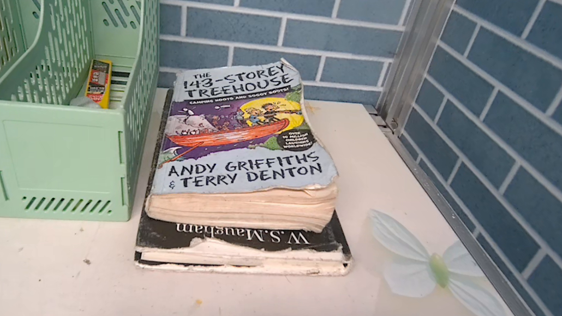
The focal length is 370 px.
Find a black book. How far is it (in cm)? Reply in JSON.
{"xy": [185, 247], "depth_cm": 24.8}
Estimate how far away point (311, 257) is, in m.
0.26
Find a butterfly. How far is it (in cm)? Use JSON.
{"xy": [418, 272], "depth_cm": 28.2}
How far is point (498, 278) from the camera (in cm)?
35.4
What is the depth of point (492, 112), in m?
0.39
